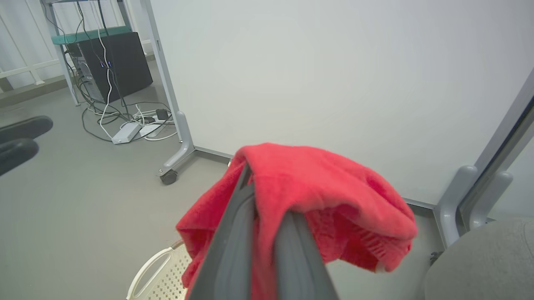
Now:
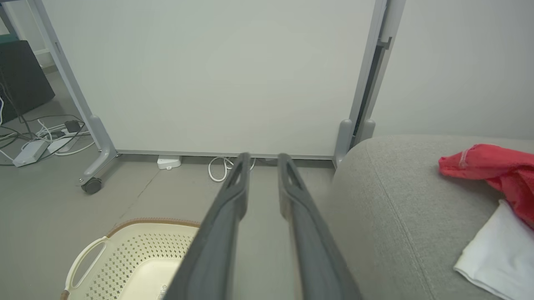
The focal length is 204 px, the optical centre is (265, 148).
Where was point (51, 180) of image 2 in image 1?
[137, 162]
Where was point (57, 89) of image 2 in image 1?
[155, 77]
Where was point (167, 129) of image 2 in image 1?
[244, 136]
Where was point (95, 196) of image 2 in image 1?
[170, 188]
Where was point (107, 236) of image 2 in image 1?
[173, 247]
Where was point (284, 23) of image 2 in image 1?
[412, 34]
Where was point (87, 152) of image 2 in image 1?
[170, 141]
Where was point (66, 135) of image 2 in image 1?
[155, 121]
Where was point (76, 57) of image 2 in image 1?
[174, 56]
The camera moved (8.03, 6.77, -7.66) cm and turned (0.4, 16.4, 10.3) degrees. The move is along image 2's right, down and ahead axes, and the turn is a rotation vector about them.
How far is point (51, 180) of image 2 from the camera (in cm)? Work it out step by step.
Match in image 1: (137, 162)
Lens distortion: too large to triangulate
Depth by eye: about 83.2 cm
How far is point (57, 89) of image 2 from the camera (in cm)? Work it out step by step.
Match in image 1: (155, 77)
Lens distortion: too large to triangulate
Depth by eye: about 180.5 cm
